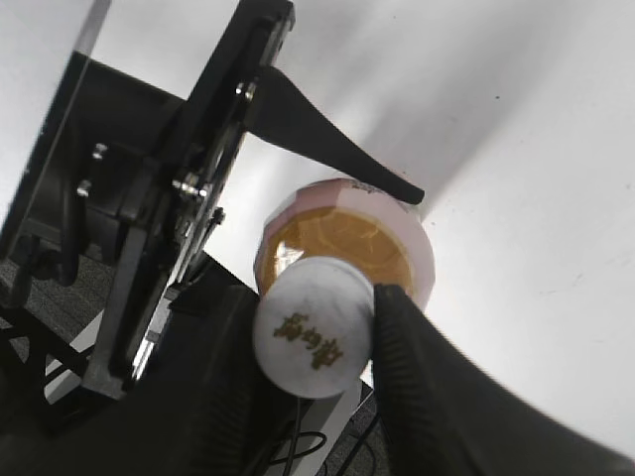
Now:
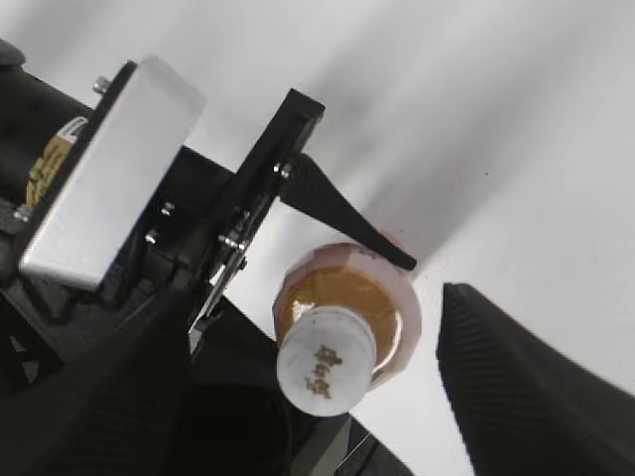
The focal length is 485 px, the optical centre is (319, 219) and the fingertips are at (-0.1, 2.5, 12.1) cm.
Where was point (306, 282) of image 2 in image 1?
[288, 230]
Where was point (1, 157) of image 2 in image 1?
out of view
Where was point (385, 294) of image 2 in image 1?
[388, 236]
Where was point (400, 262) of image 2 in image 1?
[403, 195]
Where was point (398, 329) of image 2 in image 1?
[408, 277]
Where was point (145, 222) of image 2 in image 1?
[76, 172]
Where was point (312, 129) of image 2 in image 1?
[281, 37]
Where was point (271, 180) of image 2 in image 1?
[233, 106]
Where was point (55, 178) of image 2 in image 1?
out of view
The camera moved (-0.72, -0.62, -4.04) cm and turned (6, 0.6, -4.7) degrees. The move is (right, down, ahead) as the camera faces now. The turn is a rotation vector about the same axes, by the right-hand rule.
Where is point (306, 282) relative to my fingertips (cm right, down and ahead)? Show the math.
Match in image 1: (288, 230)
Lens distortion: small
Corrected for the turn = (288, 230) rotated by (-6, -0.6, 4.7) degrees = (280, 278)
Shift in x = 280 - 306 = -26 px
Pixels from centre = 280 - 319 = -39 px
Depth = (focal length * move right - pixels from centre * move ahead) / shift = (485 * (-0.72) - (-39) * (-4.04)) / (-26) = (-349.2 - 157.56) / (-26) = -506.76 / (-26) = 19.5 cm
Right of the camera = (x - centre x) * depth / focal length = (306 - 319) * 19.5 / 485 = -0.5 cm
Down from the camera = (y - centre y) * depth / focal length = (282 - 219) * 19.5 / 485 = 2.5 cm
From the fingertips = (right, down, depth) - fingertips = (-0.5, 2.5, 19.5) - (-0.1, 2.5, 12.1) = (-0.4, 0.0, 7.4) cm
If I closed now, would that point be between the fingertips? no
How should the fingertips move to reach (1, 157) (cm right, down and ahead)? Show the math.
Match in image 1: out of view, so can't triangulate
Estimated depth ≈ 19.8 cm
Right of the camera ≈ -12.8 cm
Down from the camera ≈ -2.5 cm
From the fingertips = (right, down, depth) - fingertips = (-12.8, -2.5, 19.8) - (-0.1, 2.5, 12.1) = (-12.7, -5.0, 7.7) cm
If I closed now, would that point be between the fingertips? no
